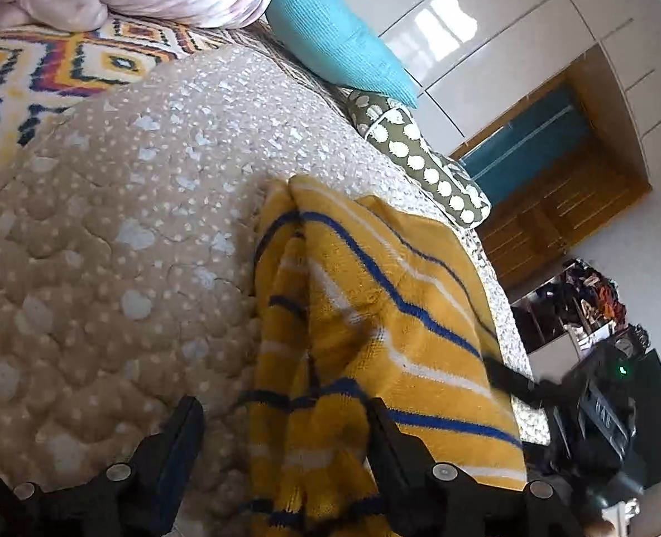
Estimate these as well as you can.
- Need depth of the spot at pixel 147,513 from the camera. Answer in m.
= 0.053
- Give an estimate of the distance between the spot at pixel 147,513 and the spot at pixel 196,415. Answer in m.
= 0.042
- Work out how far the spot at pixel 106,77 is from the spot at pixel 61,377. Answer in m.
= 0.225
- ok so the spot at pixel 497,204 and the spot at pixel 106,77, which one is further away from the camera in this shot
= spot at pixel 497,204
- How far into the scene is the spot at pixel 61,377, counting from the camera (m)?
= 0.078
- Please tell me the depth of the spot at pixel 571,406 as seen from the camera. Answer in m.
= 0.154
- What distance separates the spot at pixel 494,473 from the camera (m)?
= 0.118
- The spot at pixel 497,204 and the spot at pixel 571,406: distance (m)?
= 3.548
